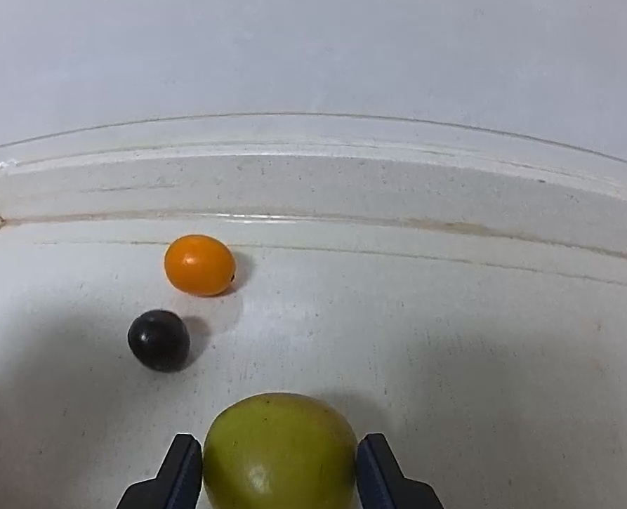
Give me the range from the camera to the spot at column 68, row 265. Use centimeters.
24 cm, roughly.
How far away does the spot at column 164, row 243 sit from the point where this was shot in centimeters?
Estimated at 25 cm.
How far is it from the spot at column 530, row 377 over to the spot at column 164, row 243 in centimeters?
About 21 cm.
